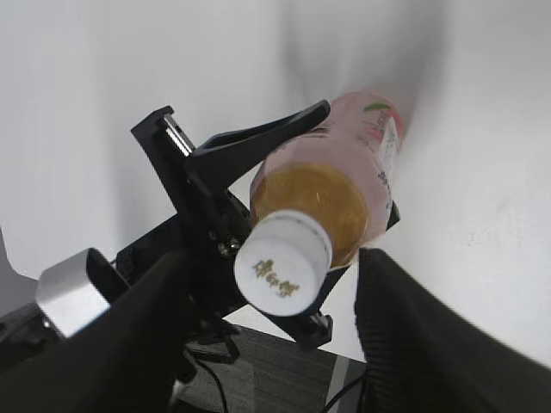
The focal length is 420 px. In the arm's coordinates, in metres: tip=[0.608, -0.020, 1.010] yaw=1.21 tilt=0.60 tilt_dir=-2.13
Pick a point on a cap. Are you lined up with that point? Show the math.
Cap: pixel (284, 261)
Spot straight below the gripper: (273, 279)
Offset right in the image ≈ 0.007 m
Offset up in the image ≈ 0.011 m
Image right, in the arm's axes = (cos(yaw), sin(yaw)) = (cos(1.21), sin(1.21)) = (0.353, 0.936)
Image up, in the arm's axes = (-sin(yaw), cos(yaw)) = (-0.936, 0.353)
Move = offset right · image right + offset up · image up = 0.007 · (0.353, 0.936) + 0.011 · (-0.936, 0.353) = (-0.008, 0.010) m
Goal = tip + move = (0.608, -0.020) + (-0.008, 0.010) = (0.600, -0.010) m
Distance to move = √((-0.008)² + 0.010²) = 0.013 m
Lined up (within 0.02 m)? 0.013 < 0.02, so yes
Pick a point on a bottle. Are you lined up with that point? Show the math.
Bottle: pixel (343, 184)
Spot straight below the gripper: (273, 279)
Offset right in the image ≈ 0.006 m
Offset up in the image ≈ 0.020 m
Image right, in the arm's axes = (cos(yaw), sin(yaw)) = (cos(1.21), sin(1.21)) = (0.353, 0.936)
Image up, in the arm's axes = (-sin(yaw), cos(yaw)) = (-0.936, 0.353)
Move = offset right · image right + offset up · image up = 0.006 · (0.353, 0.936) + 0.020 · (-0.936, 0.353) = (-0.017, 0.013) m
Goal = tip + move = (0.608, -0.020) + (-0.017, 0.013) = (0.591, -0.007) m
Distance to move = √((-0.017)² + 0.013²) = 0.021 m
Lined up (within 0.02 m)? 0.021 ≥ 0.02, so no
